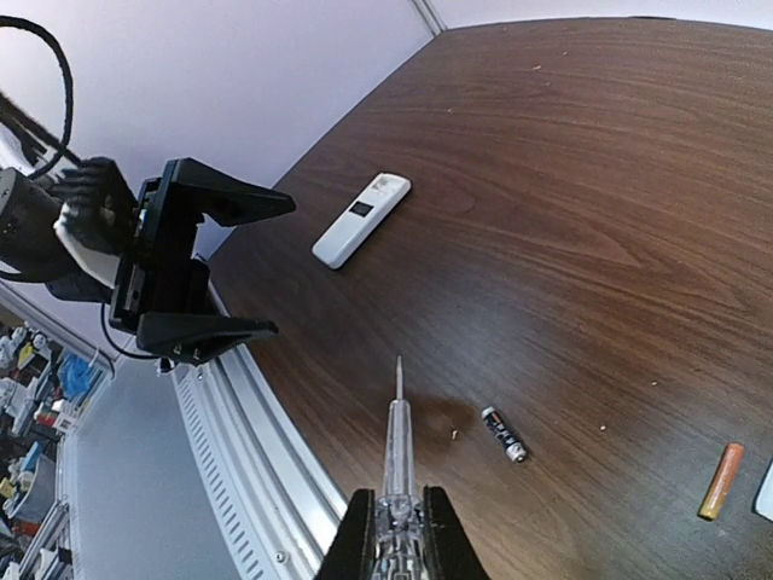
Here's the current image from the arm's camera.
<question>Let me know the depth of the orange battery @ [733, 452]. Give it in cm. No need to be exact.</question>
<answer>16</answer>
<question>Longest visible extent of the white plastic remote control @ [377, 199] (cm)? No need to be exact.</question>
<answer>13</answer>
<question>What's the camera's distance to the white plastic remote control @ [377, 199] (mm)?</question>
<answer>457</answer>
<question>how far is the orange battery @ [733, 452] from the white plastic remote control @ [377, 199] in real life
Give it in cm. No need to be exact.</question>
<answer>41</answer>
